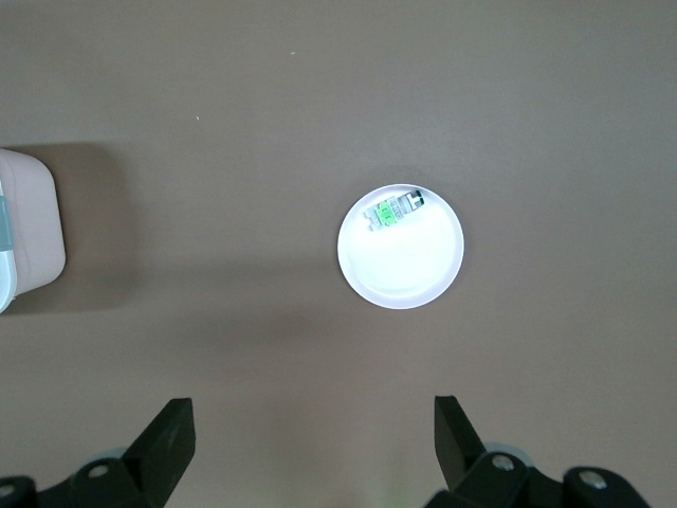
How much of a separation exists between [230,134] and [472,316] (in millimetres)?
455

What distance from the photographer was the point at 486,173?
23.50 inches

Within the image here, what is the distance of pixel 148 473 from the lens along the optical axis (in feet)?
0.38

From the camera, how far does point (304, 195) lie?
0.61 m

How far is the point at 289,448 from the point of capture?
667mm

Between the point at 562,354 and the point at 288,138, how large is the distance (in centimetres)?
53.2

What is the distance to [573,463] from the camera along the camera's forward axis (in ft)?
2.15

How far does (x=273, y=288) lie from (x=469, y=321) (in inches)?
12.00

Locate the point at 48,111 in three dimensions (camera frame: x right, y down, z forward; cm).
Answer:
(-43.5, -21.4, 60.3)

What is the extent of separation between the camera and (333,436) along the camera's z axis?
66.1 centimetres

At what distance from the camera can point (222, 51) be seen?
1.916 ft

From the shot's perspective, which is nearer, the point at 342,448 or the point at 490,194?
the point at 490,194

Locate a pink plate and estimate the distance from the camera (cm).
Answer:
[407, 269], 61.7 cm

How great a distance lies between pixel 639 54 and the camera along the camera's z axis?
568 mm

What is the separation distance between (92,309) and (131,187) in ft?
0.67

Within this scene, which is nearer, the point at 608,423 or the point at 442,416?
the point at 442,416

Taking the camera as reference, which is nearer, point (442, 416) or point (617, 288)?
point (442, 416)

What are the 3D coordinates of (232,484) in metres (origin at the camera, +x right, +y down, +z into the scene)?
(-0.182, 0.382, 0.679)
